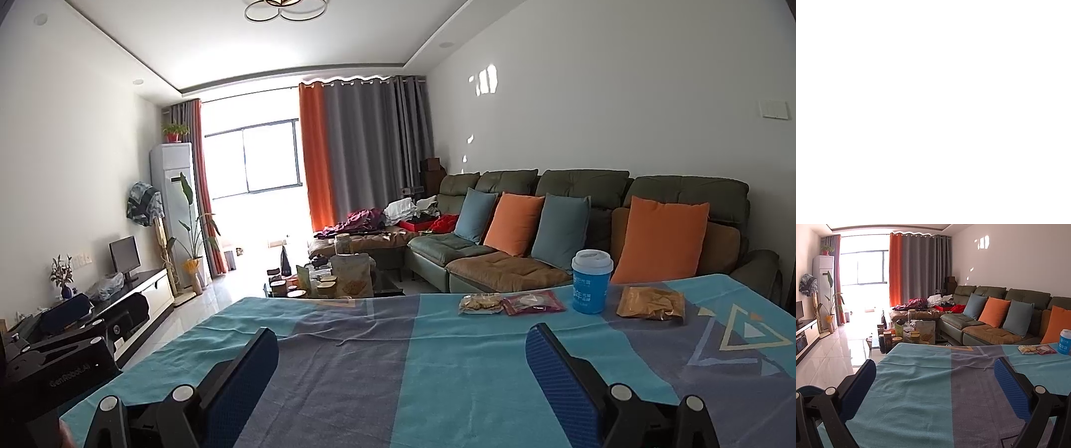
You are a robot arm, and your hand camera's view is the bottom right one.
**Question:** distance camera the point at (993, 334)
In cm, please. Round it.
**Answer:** 155 cm.

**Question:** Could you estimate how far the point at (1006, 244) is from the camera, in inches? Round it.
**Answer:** 74 in.

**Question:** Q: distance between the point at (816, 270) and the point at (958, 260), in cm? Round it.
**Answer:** 359 cm.

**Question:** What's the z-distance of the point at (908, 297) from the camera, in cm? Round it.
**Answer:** 373 cm.

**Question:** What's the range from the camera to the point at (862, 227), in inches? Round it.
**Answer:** 97 in.

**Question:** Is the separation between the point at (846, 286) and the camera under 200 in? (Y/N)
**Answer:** Y.

